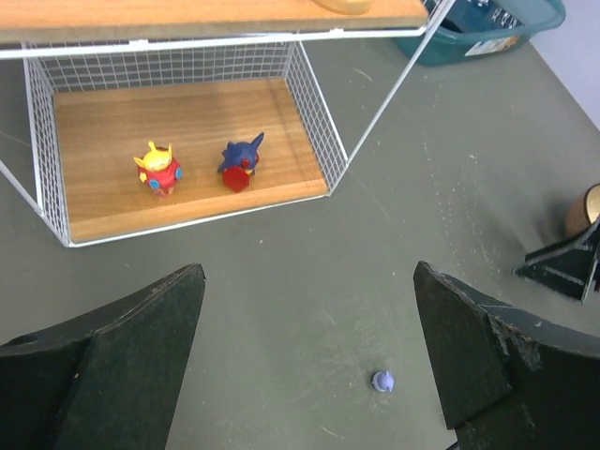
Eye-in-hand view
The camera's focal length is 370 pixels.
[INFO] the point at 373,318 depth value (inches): 16.8
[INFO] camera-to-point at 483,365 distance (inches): 3.5
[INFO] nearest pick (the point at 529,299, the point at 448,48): point at 529,299
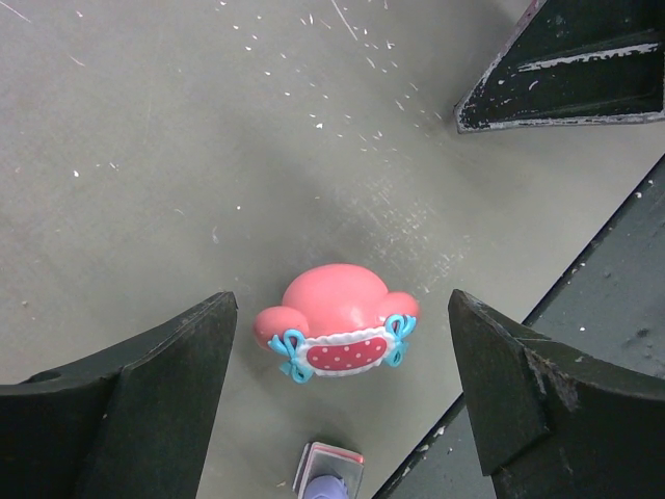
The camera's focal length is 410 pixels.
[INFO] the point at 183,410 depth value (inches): 4.1
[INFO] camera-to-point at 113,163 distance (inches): 7.1
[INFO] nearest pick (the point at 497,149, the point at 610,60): point at 610,60
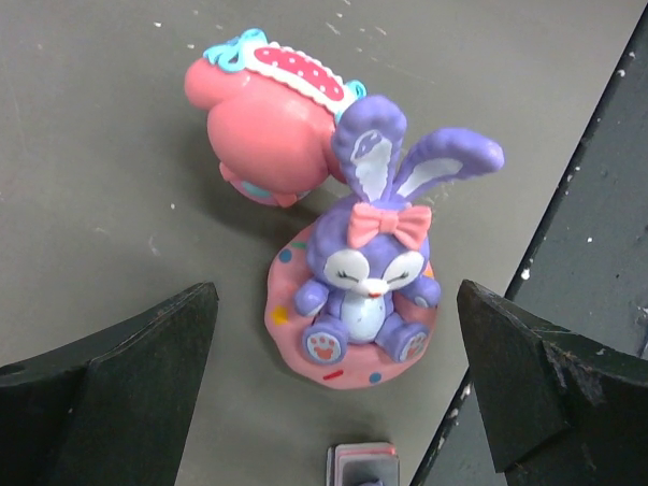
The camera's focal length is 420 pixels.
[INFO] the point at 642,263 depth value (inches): 7.1
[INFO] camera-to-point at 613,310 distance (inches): 7.0
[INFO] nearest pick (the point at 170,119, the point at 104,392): point at 104,392
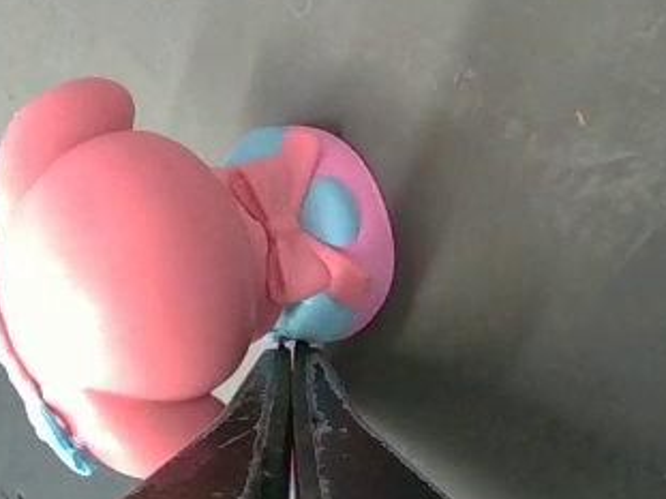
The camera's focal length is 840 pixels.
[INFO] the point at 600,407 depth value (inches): 4.5
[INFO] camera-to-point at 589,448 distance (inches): 4.6
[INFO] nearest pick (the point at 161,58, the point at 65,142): point at 65,142
